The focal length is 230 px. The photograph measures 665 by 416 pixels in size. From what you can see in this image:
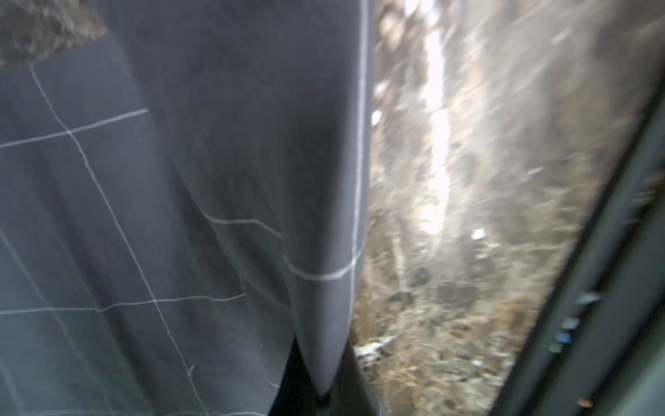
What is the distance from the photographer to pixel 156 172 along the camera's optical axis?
0.105m

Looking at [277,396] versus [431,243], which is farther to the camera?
[431,243]

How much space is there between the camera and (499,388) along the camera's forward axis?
139 millimetres

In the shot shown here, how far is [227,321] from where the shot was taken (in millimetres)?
129

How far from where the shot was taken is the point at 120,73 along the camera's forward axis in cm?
9.2

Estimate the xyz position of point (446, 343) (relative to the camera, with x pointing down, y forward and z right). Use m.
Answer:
(0.075, 0.133, 0.068)

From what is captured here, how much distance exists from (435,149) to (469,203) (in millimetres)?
29

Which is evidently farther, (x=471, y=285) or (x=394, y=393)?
(x=394, y=393)

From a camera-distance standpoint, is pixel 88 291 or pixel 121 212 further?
pixel 88 291

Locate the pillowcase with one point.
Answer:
(251, 144)

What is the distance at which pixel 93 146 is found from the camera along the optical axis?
0.338 ft

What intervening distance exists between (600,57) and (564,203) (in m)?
0.053

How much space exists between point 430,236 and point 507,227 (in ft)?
0.112

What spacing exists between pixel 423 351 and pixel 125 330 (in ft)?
0.590

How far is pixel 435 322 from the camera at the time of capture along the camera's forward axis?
0.130 metres

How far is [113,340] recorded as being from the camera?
0.479 ft

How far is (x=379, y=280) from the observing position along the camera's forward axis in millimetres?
125

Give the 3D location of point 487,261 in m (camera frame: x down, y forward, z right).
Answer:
(0.027, 0.114, 0.078)
